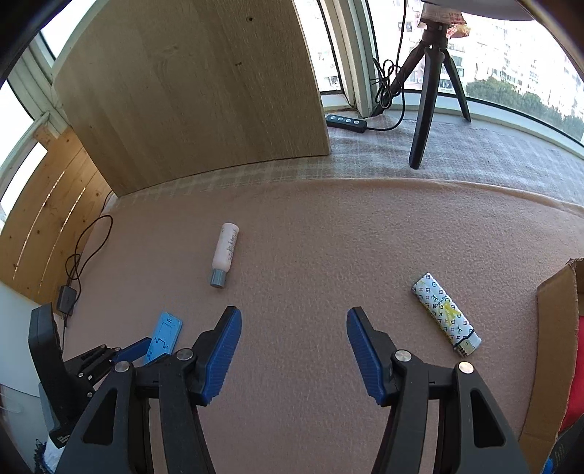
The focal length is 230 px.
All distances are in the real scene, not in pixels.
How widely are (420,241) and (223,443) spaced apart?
0.267 metres

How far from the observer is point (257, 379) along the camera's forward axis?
0.174 meters

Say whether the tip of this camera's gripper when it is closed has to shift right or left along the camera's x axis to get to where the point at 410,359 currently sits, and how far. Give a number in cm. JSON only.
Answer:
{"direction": "right", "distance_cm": 4.2}

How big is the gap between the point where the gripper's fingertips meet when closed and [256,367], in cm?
8.8

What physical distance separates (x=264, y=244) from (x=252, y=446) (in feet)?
0.665

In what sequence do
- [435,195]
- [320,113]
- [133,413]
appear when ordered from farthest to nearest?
[320,113] → [435,195] → [133,413]

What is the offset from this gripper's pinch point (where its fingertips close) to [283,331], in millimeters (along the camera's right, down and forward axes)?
(-10, 31, 60)

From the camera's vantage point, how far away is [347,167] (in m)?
0.258

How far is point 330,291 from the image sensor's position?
0.636 ft

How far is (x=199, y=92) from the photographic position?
0.734ft

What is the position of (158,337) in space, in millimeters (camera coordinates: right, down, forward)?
(-147, 91, 205)

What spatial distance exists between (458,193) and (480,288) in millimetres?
110

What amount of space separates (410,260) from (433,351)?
84 mm

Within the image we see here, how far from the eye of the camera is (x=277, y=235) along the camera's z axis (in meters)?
0.237

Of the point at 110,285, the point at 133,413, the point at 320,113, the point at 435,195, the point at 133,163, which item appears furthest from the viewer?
the point at 133,163

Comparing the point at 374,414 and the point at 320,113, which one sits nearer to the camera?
the point at 374,414

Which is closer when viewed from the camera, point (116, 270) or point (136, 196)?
point (116, 270)

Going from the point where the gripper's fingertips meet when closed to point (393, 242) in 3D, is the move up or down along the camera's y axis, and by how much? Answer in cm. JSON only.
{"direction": "up", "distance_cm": 4.8}

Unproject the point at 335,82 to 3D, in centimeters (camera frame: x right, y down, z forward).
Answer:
(7.4, -29.4, 30.1)

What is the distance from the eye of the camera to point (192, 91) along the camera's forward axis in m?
0.222

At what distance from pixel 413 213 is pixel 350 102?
233mm

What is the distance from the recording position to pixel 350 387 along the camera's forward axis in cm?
15.2

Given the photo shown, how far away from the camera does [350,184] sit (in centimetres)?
24.1

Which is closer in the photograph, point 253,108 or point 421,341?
point 421,341

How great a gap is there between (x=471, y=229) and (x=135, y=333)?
416mm

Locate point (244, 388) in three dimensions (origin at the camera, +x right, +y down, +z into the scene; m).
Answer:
(-0.044, 0.120, 0.173)

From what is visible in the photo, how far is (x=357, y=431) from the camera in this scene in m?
0.132
